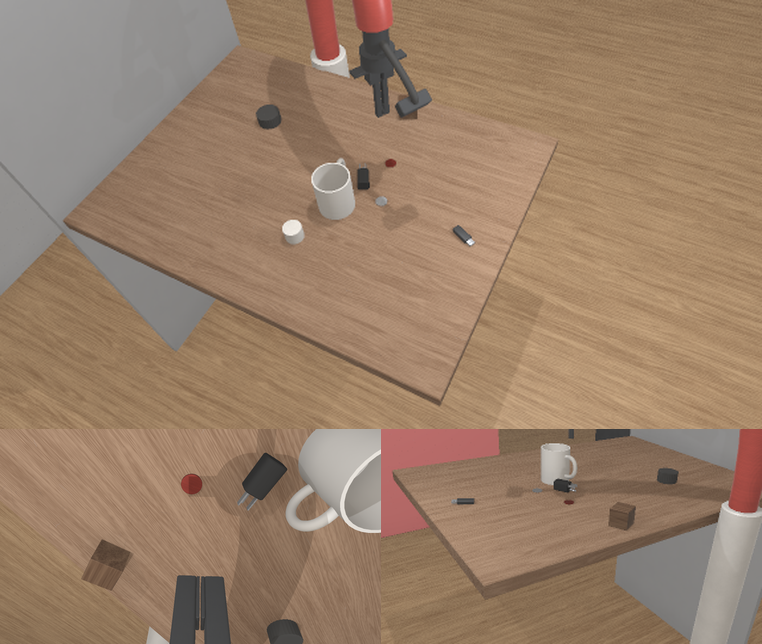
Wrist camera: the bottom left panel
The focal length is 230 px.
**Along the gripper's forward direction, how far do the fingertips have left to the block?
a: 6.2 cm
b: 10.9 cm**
b: 10.9 cm

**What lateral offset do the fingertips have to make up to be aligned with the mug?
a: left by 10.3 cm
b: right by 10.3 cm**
b: right by 10.3 cm

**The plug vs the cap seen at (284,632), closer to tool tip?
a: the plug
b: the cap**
a: the plug

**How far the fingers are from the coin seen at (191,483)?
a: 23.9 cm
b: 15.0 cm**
b: 15.0 cm

